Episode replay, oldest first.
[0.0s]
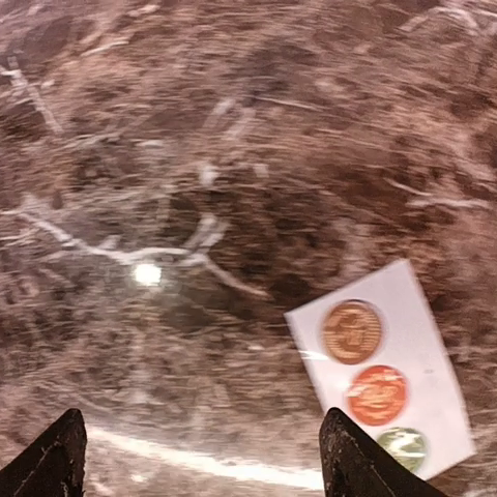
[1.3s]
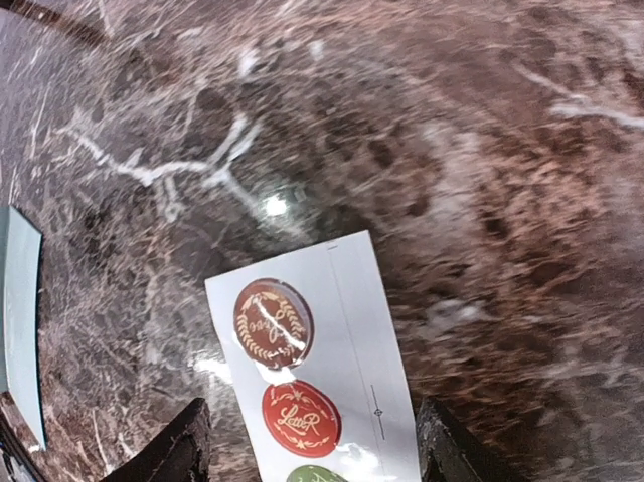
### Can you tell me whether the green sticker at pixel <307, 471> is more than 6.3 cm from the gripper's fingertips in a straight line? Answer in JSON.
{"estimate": false}

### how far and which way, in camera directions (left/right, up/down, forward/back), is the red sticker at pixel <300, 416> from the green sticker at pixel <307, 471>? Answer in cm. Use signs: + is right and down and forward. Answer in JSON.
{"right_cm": -0.2, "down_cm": -2.4, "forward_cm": 0.2}

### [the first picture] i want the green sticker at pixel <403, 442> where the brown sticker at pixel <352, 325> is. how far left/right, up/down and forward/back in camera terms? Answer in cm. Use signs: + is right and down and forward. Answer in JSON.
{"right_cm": -2.8, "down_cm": -6.1, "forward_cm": 2.1}

